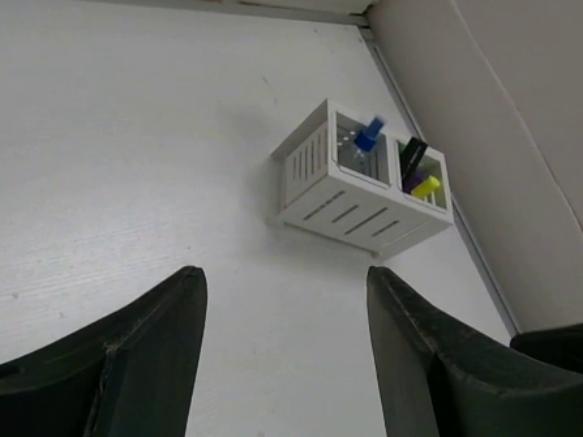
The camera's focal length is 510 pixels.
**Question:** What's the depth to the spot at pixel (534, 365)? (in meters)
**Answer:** Maybe 0.075 m.

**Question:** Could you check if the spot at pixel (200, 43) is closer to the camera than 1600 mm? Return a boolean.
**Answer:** True

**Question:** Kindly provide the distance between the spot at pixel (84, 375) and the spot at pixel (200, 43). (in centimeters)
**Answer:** About 67.2 cm apart.

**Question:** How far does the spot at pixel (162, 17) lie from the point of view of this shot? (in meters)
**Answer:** 0.669 m.

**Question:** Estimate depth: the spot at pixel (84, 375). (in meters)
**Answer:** 0.073 m.

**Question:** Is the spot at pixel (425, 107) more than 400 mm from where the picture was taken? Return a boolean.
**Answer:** True

